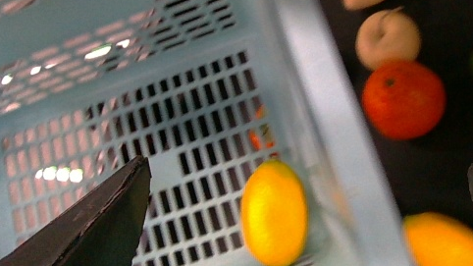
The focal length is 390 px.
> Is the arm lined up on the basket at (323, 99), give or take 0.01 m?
no
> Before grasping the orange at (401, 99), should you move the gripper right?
yes
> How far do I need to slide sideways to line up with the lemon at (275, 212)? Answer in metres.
The side offset from the fingertips to the lemon at (275, 212) works out to 0.008 m to the left.
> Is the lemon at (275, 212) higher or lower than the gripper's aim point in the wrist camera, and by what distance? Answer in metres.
The TCP, moving up or down in the tool frame to center on the lemon at (275, 212), needs to go 0.177 m down.
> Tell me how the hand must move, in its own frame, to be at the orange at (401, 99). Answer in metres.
The TCP reaches the orange at (401, 99) after a tool-frame translation of 0.140 m to the right, 0.176 m down and 0.313 m forward.
